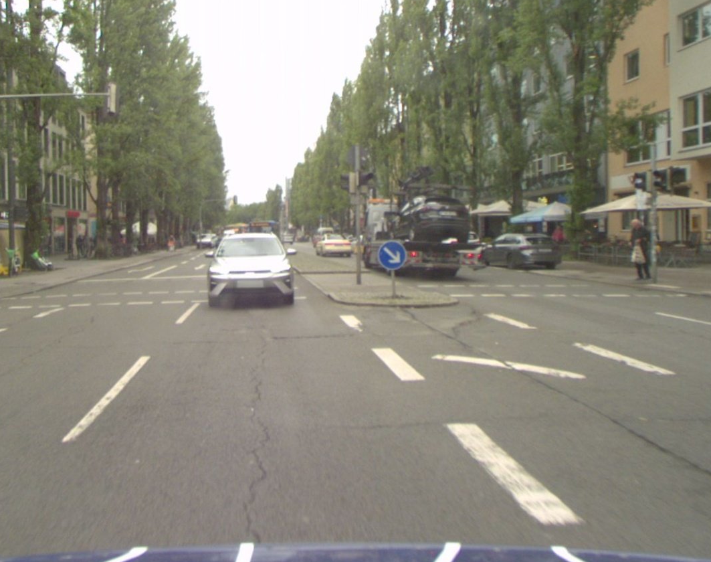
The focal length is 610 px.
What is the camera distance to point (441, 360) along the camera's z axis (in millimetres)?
7872

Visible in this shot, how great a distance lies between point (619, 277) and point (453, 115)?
83.7 feet

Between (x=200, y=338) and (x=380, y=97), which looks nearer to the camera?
(x=200, y=338)

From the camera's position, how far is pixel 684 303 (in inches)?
572

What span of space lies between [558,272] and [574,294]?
7.70m

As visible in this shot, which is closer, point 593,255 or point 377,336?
point 377,336

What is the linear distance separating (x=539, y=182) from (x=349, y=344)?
38.9 m

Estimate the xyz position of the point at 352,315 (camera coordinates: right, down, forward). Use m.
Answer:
(-0.21, 0.67, 12.49)

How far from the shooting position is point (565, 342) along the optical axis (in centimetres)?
928

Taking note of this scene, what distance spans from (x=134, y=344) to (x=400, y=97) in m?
59.9

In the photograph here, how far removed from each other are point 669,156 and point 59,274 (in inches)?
1206

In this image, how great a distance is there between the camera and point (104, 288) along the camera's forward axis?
18595 mm

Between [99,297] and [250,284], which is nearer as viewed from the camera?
[250,284]

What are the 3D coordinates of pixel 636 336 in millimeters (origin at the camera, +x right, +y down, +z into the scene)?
(3937, 766, 9898)

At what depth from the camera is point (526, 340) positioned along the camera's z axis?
9293 millimetres

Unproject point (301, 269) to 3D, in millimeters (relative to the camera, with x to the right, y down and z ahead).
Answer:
(-2264, -444, 22796)

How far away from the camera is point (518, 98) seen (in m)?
37.4

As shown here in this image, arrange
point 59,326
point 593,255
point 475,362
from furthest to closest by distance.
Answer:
point 593,255
point 59,326
point 475,362

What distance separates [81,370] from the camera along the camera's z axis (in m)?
7.23

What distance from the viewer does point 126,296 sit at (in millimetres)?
16073

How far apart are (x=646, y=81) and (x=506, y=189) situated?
8867mm

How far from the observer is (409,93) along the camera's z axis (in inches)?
2256

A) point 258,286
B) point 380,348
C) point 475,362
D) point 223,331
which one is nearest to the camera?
point 475,362
